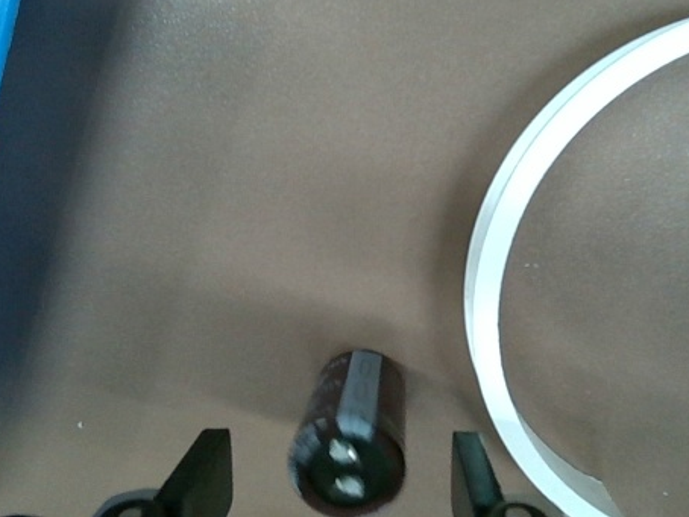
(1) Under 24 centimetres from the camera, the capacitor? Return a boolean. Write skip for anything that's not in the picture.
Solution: true
